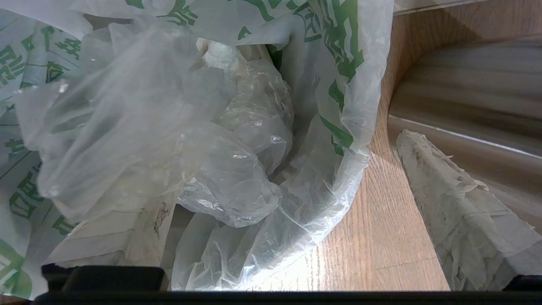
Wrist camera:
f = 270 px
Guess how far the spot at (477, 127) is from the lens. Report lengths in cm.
29.8 cm.
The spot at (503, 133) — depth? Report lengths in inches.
10.7 in.
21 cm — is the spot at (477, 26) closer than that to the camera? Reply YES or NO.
NO.
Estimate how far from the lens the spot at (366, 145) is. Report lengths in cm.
12.2 cm.
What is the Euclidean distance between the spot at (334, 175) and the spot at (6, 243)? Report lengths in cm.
15.4 cm.
